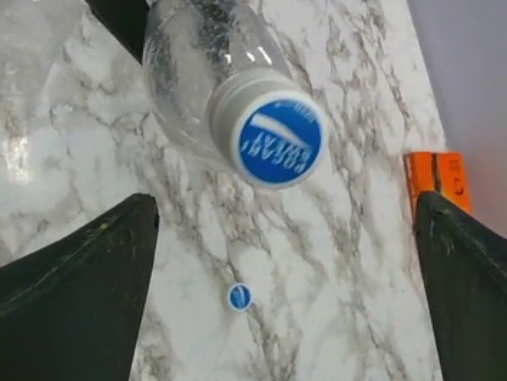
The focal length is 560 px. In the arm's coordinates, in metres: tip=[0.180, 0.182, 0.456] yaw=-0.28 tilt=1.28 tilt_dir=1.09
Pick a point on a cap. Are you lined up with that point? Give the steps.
Cap: pixel (267, 128)
Spot straight below the gripper: (19, 296)
Error right in the picture ≈ -0.007 m (as if seen from straight overhead; perspective puts the point's pixel right of the landing spot)
Error up in the picture ≈ 0.020 m
Picture right, in the arm's axes = (cos(yaw), sin(yaw)) = (cos(-0.28), sin(-0.28)) = (0.961, -0.276)
Picture up, in the arm's axes = (-sin(yaw), cos(yaw)) = (0.276, 0.961)
Move = error right * picture right + error up * picture up = -0.007 * (0.961, -0.276) + 0.020 * (0.276, 0.961) = (-0.001, 0.021) m
Target = tip + move = (0.180, 0.182) + (-0.001, 0.021) = (0.179, 0.203) m
Distance to move = sqrt((-0.001)^2 + 0.021^2) = 0.021 m
Lined up (within 0.02 m)? 0.021 >= 0.02, so no
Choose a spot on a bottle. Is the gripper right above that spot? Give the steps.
Bottle: pixel (228, 103)
Spot straight below the gripper: (19, 296)
Error right in the picture ≈ -0.013 m (as if seen from straight overhead; perspective puts the point's pixel right of the landing spot)
Error up in the picture ≈ 0.028 m
Picture right, in the arm's axes = (cos(yaw), sin(yaw)) = (cos(-0.28), sin(-0.28)) = (0.961, -0.276)
Picture up, in the arm's axes = (-sin(yaw), cos(yaw)) = (0.276, 0.961)
Move = error right * picture right + error up * picture up = -0.013 * (0.961, -0.276) + 0.028 * (0.276, 0.961) = (-0.005, 0.030) m
Target = tip + move = (0.180, 0.182) + (-0.005, 0.030) = (0.175, 0.212) m
Distance to move = sqrt((-0.005)^2 + 0.030^2) = 0.030 m
Lined up (within 0.02 m)? 0.030 >= 0.02, so no
